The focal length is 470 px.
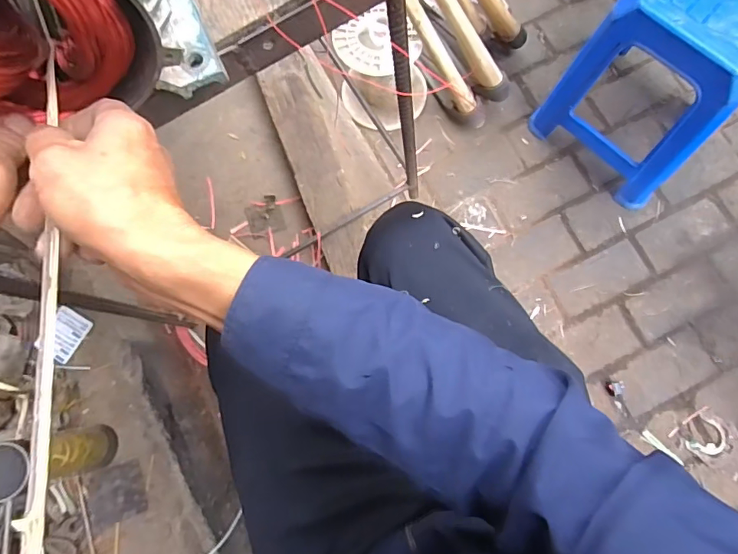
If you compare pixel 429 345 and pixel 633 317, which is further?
pixel 633 317

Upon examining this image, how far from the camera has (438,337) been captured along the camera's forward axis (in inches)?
10.30

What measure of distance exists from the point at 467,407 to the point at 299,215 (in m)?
0.80

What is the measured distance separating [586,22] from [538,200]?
591 mm

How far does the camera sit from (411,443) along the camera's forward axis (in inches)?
10.15

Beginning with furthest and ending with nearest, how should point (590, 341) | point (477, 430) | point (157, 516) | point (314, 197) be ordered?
point (590, 341) → point (314, 197) → point (157, 516) → point (477, 430)

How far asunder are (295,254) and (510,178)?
23.26 inches

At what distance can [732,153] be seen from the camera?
46.65 inches

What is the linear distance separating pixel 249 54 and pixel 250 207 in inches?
24.88

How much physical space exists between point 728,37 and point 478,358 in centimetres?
87.3

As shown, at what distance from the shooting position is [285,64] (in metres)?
1.02

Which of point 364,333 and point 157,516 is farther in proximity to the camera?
point 157,516

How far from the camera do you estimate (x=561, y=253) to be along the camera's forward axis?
44.53 inches

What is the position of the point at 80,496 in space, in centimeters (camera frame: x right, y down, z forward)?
(-42.1, 32.1, 75.4)

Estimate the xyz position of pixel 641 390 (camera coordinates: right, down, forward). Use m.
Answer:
(0.622, 0.258, 1.051)

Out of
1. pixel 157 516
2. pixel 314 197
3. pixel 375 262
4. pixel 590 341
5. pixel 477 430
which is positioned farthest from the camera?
pixel 590 341

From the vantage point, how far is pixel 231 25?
1.276 feet

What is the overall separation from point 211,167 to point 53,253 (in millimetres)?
804

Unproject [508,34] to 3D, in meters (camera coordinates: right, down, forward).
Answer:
(0.364, -0.634, 1.182)

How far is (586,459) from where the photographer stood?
225 mm

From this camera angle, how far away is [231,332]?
25.9 centimetres

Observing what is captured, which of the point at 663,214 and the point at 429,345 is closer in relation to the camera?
the point at 429,345

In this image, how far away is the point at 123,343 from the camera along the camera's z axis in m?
0.80
